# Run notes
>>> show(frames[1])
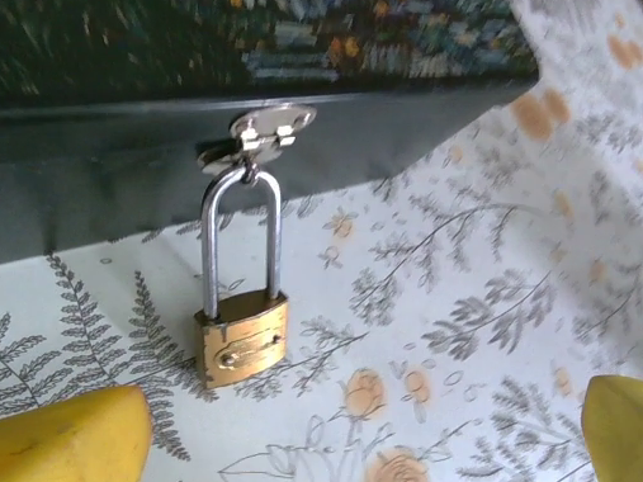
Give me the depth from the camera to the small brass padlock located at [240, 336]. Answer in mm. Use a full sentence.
The camera is separated from the small brass padlock located at [240, 336] by 155 millimeters.
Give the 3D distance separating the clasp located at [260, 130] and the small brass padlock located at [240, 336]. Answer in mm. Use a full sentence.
distance from the clasp located at [260, 130] to the small brass padlock located at [240, 336] is roughly 67 millimeters
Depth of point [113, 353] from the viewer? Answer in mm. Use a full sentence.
Point [113, 353] appears at a camera distance of 157 millimeters.
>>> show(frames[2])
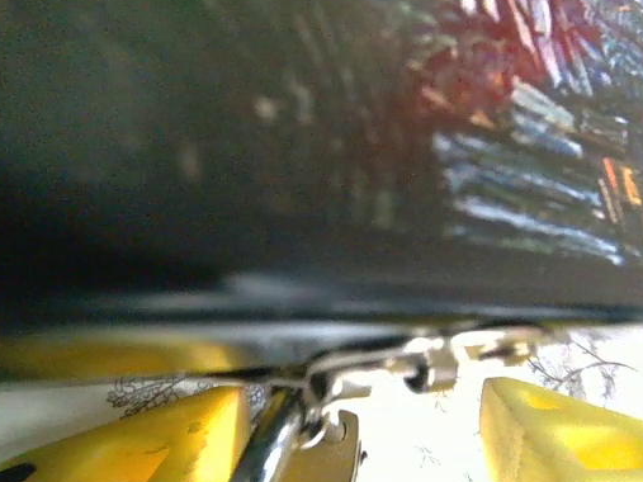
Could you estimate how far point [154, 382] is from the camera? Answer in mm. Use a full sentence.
In this image, the depth of point [154, 382] is roughly 99 millimeters.
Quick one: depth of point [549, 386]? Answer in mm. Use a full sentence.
The camera sees point [549, 386] at a depth of 180 millimeters.
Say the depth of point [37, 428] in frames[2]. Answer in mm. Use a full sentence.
The distance from the camera to point [37, 428] in frames[2] is 86 millimeters.
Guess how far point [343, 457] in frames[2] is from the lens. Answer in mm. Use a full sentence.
The camera is separated from point [343, 457] in frames[2] by 111 millimeters.
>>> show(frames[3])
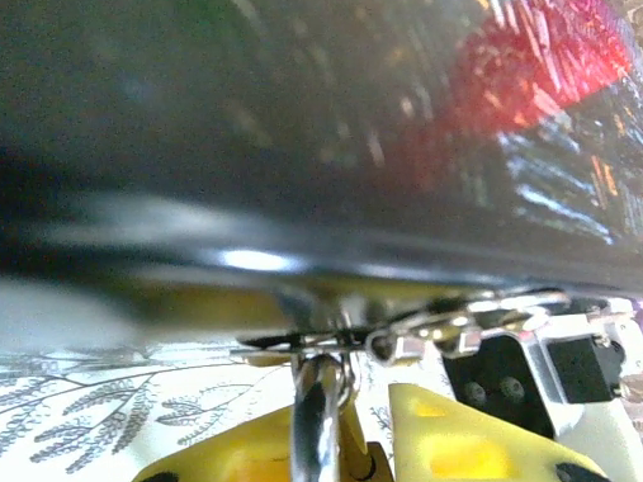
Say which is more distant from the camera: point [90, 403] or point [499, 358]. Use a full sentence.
Ranking point [90, 403] and point [499, 358] by depth, the farther comes out as point [499, 358].
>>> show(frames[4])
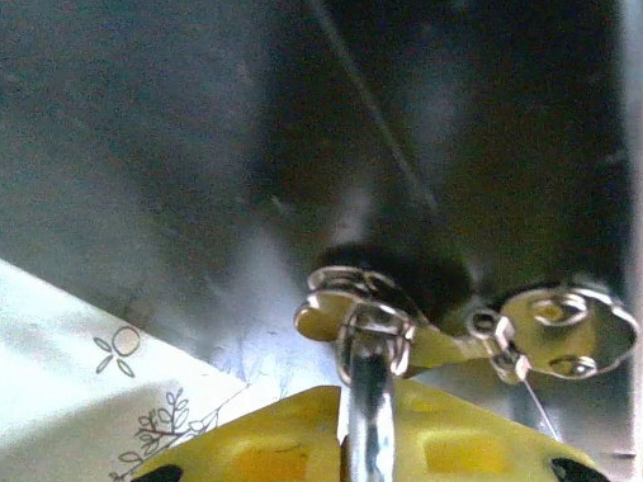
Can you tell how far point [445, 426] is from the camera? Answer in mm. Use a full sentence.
The distance from the camera to point [445, 426] is 72 millimeters.
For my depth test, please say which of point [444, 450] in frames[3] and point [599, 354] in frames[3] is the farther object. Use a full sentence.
Of point [444, 450] in frames[3] and point [599, 354] in frames[3], the one farther from the camera is point [599, 354] in frames[3].
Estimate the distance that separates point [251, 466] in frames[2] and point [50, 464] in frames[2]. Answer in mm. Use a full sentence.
The distance of point [251, 466] in frames[2] from point [50, 464] in frames[2] is about 29 millimeters.
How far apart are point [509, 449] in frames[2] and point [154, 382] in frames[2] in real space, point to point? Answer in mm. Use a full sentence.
Measured in 3D, the distance from point [509, 449] in frames[2] to point [154, 382] in frames[2] is 66 millimeters.
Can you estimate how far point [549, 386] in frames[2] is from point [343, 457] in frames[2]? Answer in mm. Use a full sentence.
The direct distance between point [343, 457] in frames[2] and point [549, 386] in frames[2] works out to 107 millimeters.
